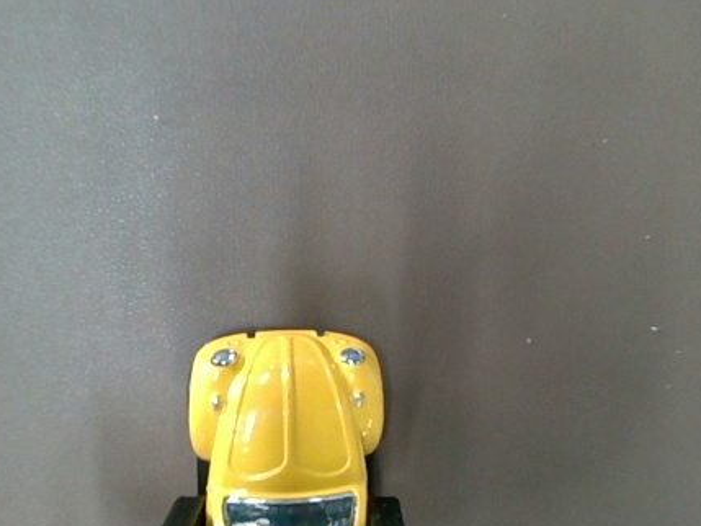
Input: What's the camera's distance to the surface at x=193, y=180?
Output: Approx. 15.8 centimetres
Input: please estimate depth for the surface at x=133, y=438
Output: Approx. 16.0 centimetres
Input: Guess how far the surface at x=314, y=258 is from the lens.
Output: Approx. 16.3 centimetres
